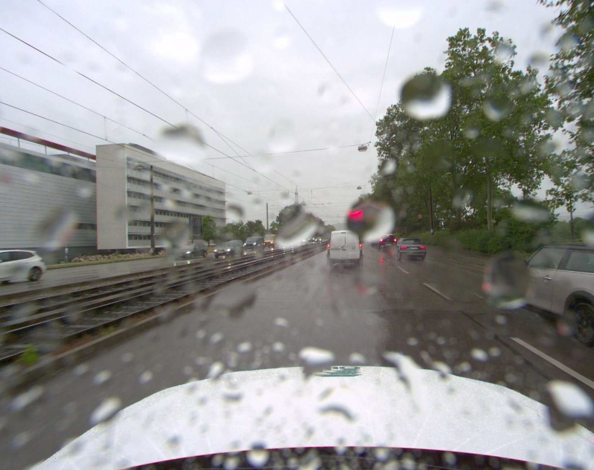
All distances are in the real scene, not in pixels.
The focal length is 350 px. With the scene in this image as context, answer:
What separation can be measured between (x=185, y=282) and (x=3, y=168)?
3326 inches

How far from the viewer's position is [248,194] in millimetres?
52857

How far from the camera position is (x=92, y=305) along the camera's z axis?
1012cm

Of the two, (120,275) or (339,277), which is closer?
(339,277)

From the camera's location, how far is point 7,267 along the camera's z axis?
1713cm

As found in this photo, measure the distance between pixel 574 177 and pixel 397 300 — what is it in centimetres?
1095

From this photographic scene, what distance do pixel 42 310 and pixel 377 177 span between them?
54.7 m

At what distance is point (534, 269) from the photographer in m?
5.70

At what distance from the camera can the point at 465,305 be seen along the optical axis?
24.2 ft

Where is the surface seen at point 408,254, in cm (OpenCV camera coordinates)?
(679, 115, 2055)

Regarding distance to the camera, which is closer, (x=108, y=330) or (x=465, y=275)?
(x=108, y=330)

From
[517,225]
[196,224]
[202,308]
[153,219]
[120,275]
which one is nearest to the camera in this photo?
[202,308]

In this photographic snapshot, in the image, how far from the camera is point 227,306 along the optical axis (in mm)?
7772

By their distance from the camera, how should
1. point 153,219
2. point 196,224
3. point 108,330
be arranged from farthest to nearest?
point 196,224, point 153,219, point 108,330

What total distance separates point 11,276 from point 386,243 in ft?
85.9

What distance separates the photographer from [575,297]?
15.6 ft

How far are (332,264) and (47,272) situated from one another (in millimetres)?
14429

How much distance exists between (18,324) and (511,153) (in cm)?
2917

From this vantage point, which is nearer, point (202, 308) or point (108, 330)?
point (108, 330)

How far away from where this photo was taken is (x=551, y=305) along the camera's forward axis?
5.33 metres

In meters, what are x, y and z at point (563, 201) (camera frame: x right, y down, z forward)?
(11.56, -1.44, 14.19)

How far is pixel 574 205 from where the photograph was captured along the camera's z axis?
578 inches

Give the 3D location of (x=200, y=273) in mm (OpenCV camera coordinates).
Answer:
(-4768, 1935, 18238)
